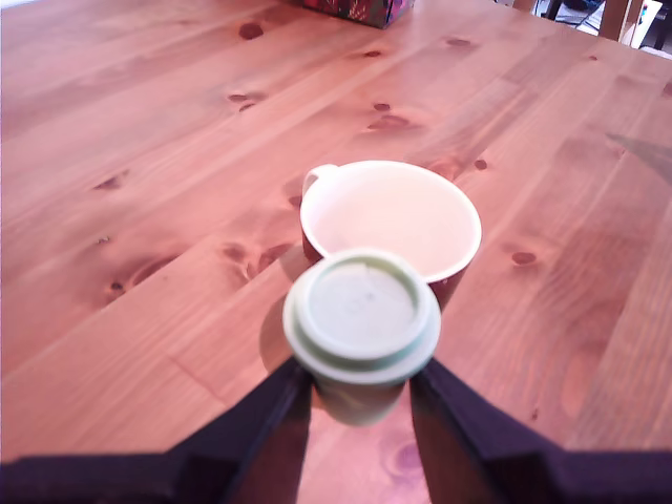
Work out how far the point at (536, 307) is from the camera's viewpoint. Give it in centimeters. about 28.7 centimeters
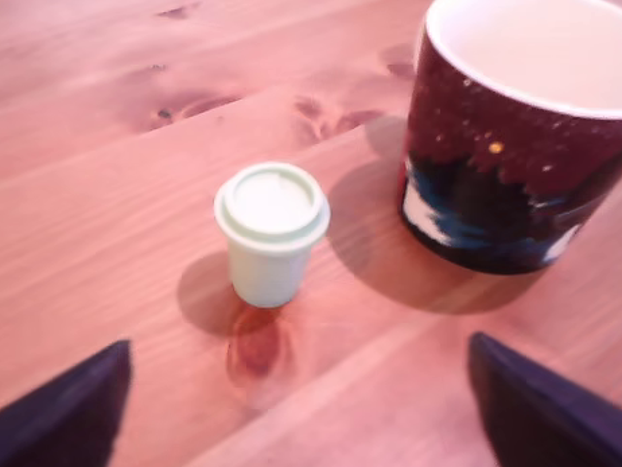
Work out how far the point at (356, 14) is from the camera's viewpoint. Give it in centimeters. about 36.5 centimeters
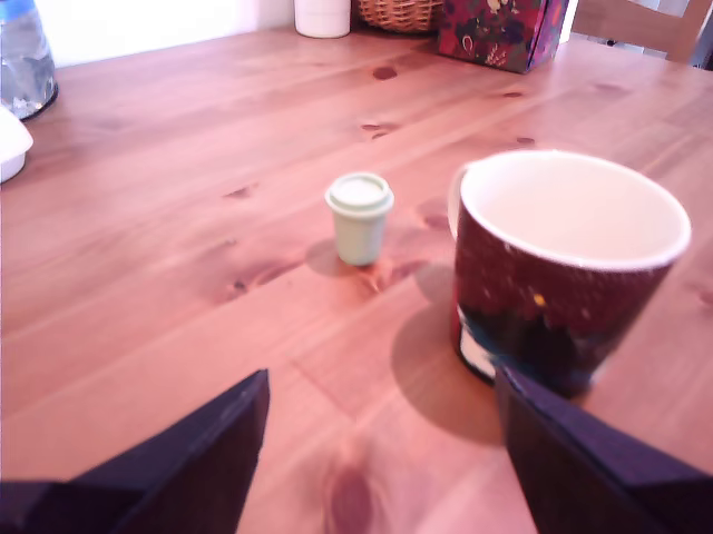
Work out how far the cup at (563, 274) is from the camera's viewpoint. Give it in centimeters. about 16.5 centimeters
